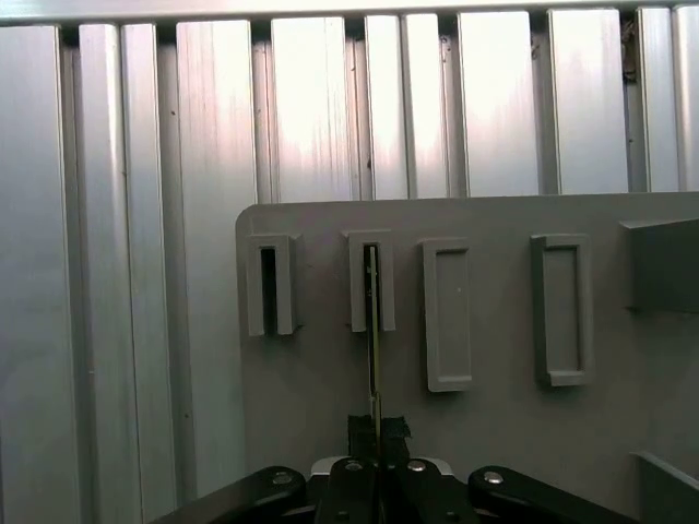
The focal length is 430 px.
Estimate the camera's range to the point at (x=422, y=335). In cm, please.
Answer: ~17.3 cm
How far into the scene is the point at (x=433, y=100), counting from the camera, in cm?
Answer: ~18.4 cm
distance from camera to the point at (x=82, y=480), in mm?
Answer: ~178 mm
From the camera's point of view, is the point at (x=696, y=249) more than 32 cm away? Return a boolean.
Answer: False
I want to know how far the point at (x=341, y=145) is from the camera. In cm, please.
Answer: ~18.3 cm
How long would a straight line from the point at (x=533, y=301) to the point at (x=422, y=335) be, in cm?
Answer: ~4.7 cm
